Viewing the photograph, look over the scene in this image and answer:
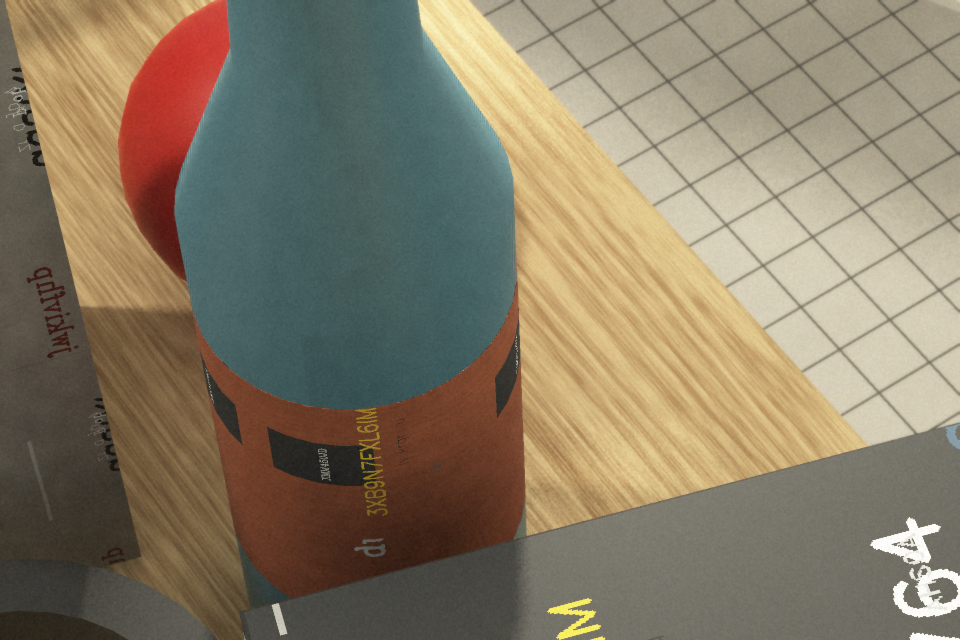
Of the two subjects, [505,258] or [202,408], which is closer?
[505,258]

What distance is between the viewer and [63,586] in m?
0.582

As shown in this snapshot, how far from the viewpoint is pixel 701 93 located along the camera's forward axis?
183.3 centimetres

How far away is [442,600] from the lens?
1.725 ft

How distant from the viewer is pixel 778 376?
0.663m

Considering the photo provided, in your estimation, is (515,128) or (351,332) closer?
(351,332)

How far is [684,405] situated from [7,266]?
17.6 cm

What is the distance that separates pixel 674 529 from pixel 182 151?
158 millimetres

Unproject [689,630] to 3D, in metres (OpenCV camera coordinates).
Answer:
(0.037, 0.055, 0.521)

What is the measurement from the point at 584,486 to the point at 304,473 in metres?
0.118

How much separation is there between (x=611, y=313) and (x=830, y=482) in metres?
0.145

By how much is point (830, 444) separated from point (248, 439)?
6.32 inches

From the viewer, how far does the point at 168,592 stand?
0.636m

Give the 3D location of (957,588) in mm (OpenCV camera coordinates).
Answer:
(84, 47, 524)

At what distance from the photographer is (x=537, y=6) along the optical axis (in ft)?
6.162

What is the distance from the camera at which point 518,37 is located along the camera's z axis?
6.115 feet

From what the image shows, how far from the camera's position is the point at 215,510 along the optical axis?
64.8 cm

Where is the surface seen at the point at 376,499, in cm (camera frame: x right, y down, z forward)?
(-1.9, 3.3, 54.8)

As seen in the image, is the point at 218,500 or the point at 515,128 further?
the point at 515,128

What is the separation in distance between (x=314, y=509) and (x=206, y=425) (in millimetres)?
112

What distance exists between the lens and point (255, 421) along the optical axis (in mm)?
538

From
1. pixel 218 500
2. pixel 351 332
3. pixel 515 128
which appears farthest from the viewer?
pixel 515 128

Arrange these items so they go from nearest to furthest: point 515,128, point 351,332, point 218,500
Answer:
point 351,332, point 218,500, point 515,128
